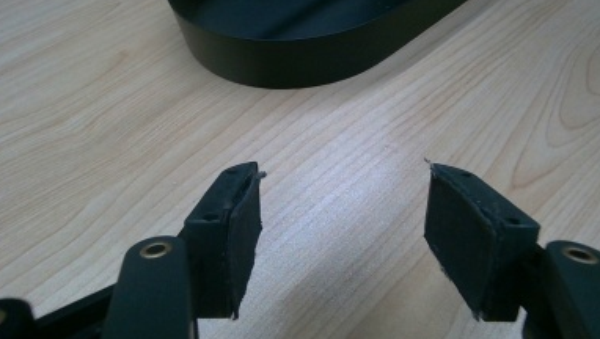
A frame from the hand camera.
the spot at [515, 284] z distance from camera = 2.8 inches
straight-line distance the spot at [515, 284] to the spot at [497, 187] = 3.2 inches
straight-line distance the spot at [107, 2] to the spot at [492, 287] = 12.0 inches
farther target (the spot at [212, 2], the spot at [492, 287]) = the spot at [212, 2]
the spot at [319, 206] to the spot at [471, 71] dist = 4.5 inches
